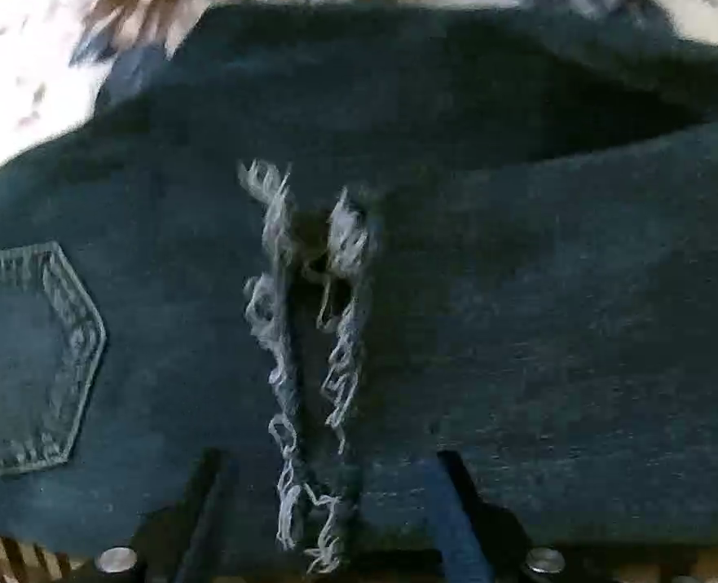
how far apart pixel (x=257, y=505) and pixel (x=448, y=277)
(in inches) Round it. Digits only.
4
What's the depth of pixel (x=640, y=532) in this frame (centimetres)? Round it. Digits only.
11
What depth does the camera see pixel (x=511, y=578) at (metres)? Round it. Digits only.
0.07
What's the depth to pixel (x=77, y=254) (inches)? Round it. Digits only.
7
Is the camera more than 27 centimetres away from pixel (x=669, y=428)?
nope
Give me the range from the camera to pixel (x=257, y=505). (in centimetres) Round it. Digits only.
15
